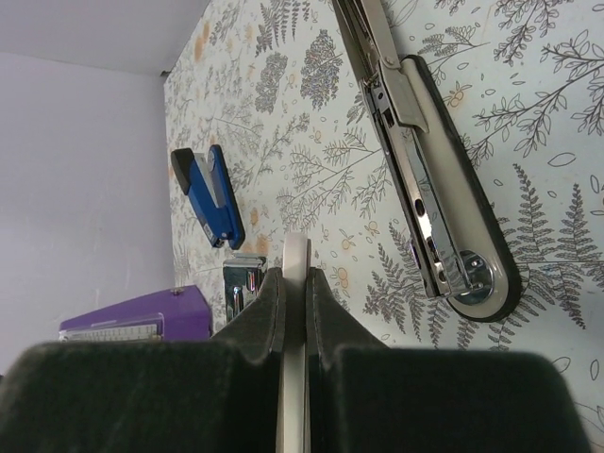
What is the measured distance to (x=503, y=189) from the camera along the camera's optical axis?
7.20 inches

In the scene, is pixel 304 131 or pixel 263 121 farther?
pixel 263 121

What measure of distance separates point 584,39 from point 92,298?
2.618 ft

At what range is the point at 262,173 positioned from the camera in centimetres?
40.4

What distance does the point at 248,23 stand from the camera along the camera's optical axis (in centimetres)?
41.7

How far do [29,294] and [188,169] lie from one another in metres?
0.443

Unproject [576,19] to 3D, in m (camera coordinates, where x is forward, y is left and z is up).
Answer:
(0.154, -0.115, 0.089)

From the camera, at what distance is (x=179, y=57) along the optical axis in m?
0.732

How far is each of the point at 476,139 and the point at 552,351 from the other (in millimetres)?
109

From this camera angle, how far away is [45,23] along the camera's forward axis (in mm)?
601

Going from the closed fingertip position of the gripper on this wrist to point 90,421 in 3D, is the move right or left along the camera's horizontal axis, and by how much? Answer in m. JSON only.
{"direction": "left", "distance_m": 0.016}

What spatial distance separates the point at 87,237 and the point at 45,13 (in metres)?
0.382

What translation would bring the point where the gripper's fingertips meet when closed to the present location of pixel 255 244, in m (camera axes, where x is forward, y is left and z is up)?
(0.279, 0.053, 0.003)

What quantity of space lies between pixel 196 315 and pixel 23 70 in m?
0.574

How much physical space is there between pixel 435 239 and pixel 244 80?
335 millimetres

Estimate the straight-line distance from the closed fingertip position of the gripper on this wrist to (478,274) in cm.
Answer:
9.6

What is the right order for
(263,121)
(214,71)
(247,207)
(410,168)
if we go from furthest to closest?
(214,71), (247,207), (263,121), (410,168)

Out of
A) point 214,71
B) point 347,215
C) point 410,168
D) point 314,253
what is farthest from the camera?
point 214,71

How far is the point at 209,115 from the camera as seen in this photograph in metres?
0.541

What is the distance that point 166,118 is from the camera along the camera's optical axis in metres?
0.768

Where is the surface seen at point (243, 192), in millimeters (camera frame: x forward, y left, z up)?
(447, 70, 46)

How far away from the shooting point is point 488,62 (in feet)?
0.610

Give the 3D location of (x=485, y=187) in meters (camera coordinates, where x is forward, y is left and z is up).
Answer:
(0.191, -0.095, 0.022)

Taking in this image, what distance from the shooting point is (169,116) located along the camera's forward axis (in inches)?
29.28

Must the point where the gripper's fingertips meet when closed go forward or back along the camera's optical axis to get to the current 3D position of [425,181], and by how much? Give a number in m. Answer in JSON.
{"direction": "forward", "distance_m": 0.042}

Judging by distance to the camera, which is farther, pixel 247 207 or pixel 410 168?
pixel 247 207

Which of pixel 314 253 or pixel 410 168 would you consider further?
pixel 314 253
